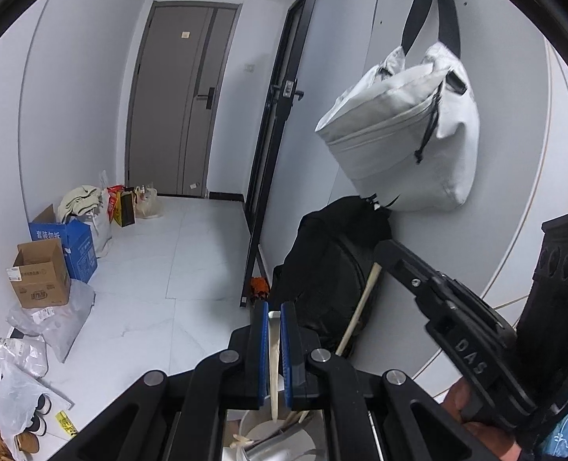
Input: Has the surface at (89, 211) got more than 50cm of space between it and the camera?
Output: yep
